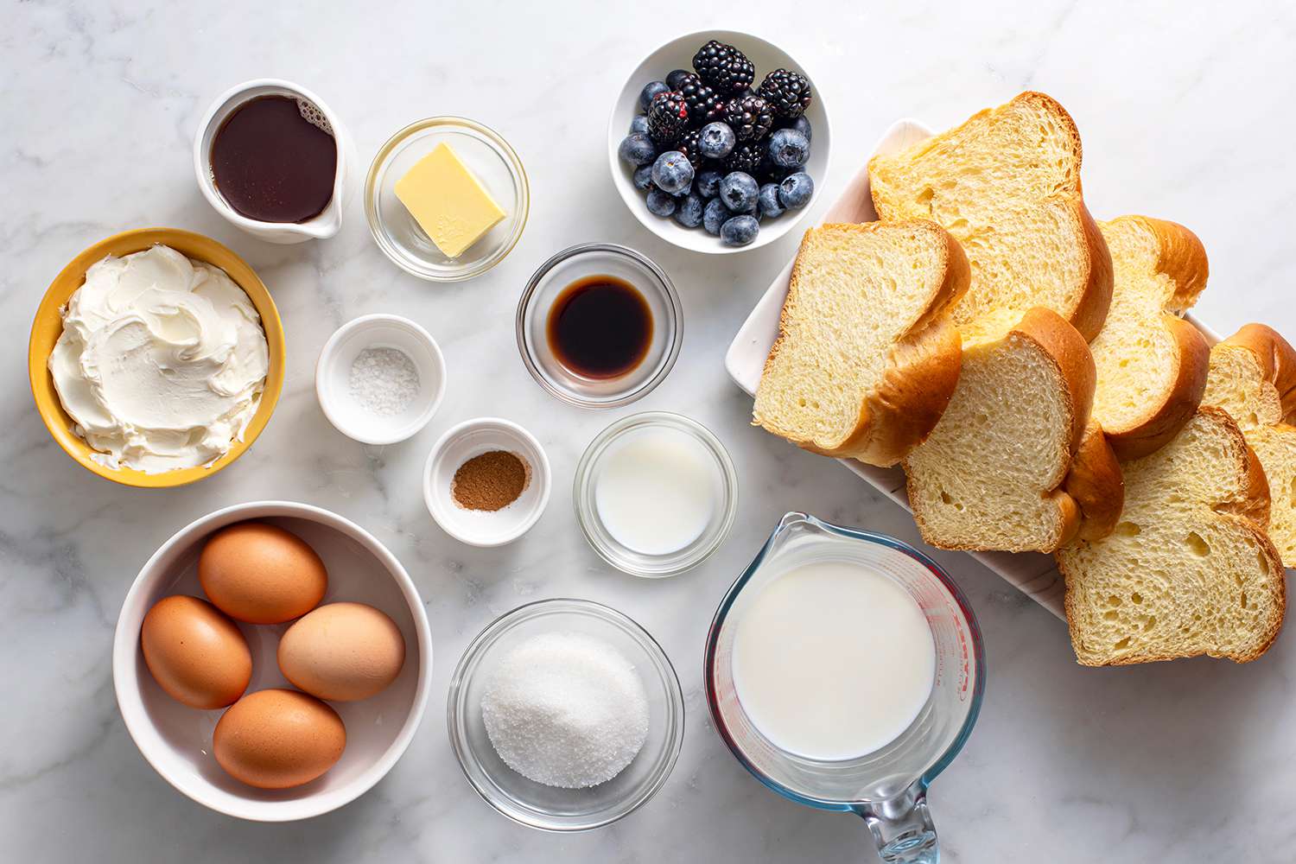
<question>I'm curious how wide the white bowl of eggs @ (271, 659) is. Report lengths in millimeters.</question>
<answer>Best guess: 145 mm.</answer>
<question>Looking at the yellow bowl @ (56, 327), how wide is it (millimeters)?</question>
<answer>Around 119 mm, I'd say.</answer>
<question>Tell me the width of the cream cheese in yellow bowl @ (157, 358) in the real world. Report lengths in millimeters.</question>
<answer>Approximately 119 mm.</answer>
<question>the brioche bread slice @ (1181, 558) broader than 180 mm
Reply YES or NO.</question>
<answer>NO</answer>
